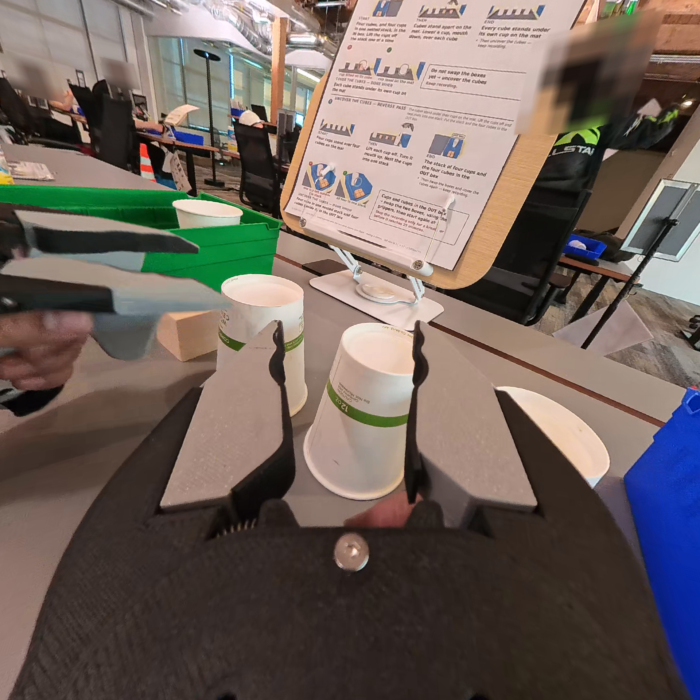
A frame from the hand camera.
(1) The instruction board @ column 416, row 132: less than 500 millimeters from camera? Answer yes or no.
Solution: yes
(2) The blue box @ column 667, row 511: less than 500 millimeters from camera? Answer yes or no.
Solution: yes
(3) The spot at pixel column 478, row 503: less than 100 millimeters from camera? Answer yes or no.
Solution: yes
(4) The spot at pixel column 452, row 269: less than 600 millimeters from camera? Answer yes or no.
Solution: yes
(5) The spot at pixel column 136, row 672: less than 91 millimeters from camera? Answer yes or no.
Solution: yes
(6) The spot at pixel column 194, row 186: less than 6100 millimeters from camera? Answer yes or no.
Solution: yes
